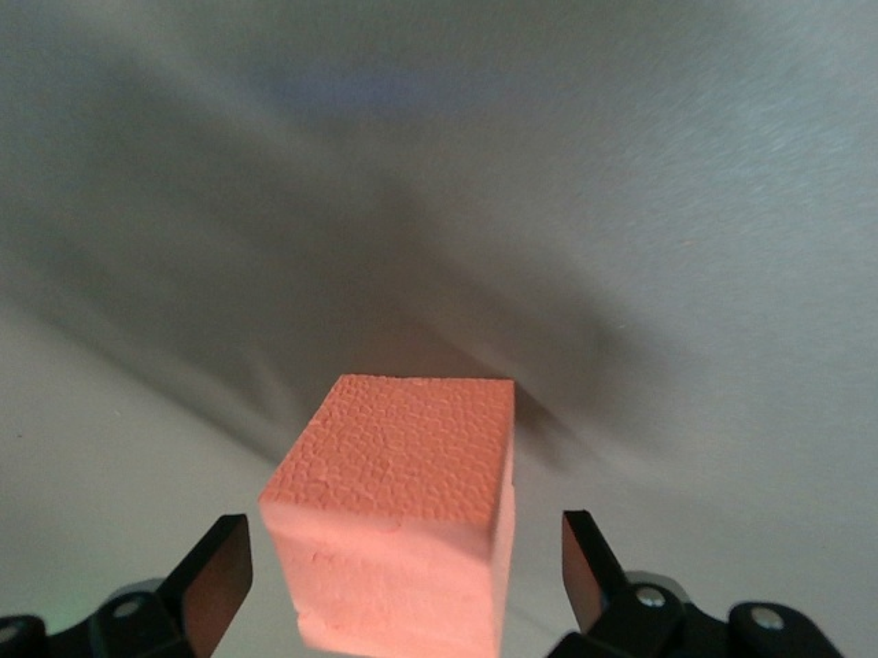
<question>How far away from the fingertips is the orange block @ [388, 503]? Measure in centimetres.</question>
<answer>4.3</answer>
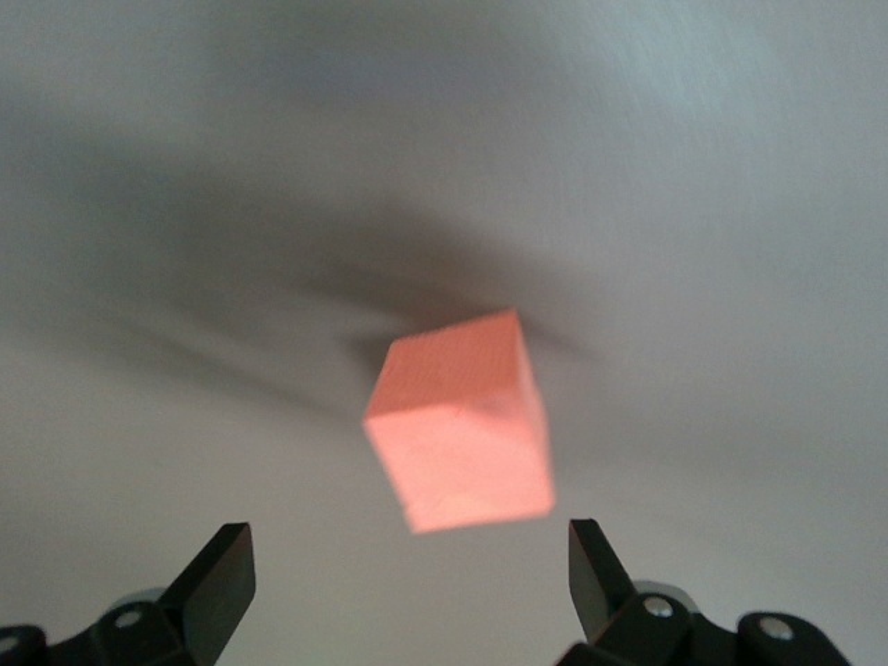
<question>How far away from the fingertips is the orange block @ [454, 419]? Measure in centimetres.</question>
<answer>4.6</answer>
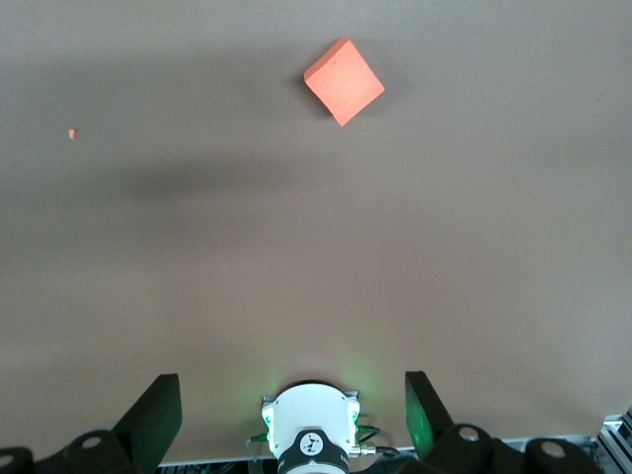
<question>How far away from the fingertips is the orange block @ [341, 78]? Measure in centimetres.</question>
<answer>31.9</answer>
